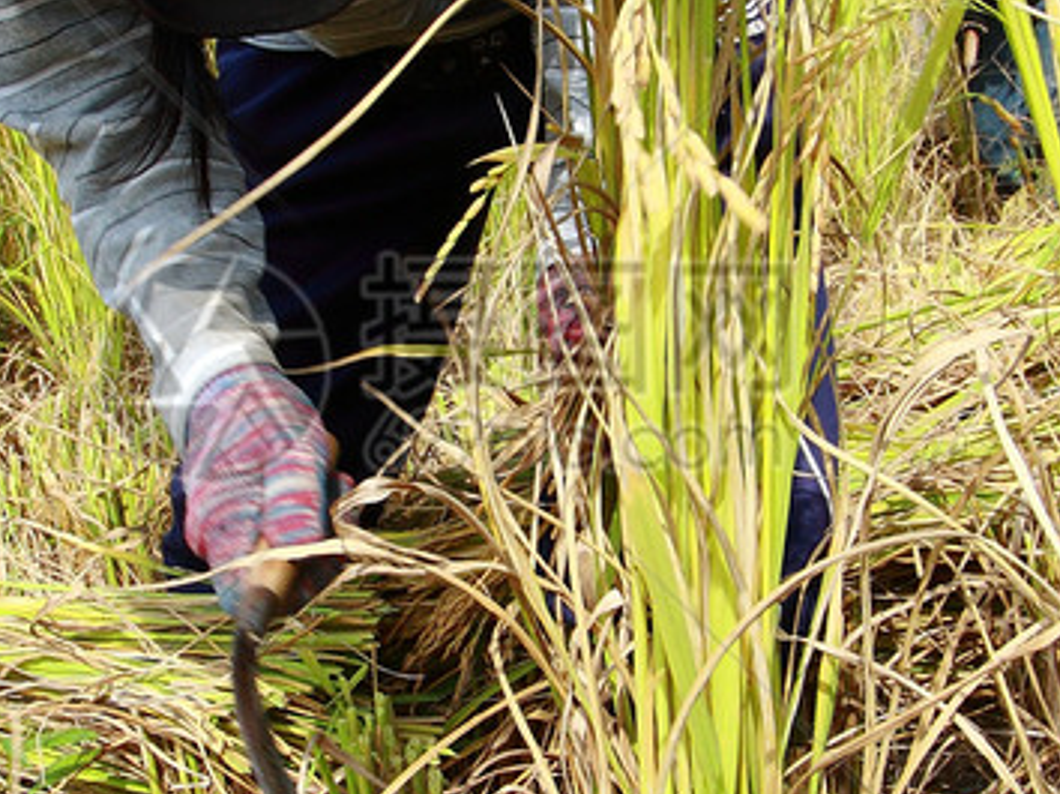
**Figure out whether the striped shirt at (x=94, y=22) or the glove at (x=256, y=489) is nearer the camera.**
glove

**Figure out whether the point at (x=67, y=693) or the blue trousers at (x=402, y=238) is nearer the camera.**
point at (x=67, y=693)

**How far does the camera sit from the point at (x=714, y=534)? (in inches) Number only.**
28.4

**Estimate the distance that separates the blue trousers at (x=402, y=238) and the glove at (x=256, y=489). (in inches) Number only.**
15.7

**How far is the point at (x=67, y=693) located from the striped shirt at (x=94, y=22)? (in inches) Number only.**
14.7

